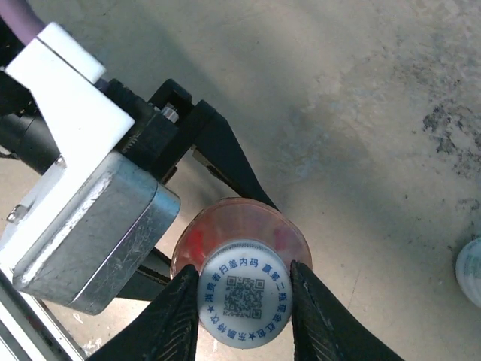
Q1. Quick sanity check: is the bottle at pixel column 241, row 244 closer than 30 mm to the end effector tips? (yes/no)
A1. yes

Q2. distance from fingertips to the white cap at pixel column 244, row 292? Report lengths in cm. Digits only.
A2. 0.7

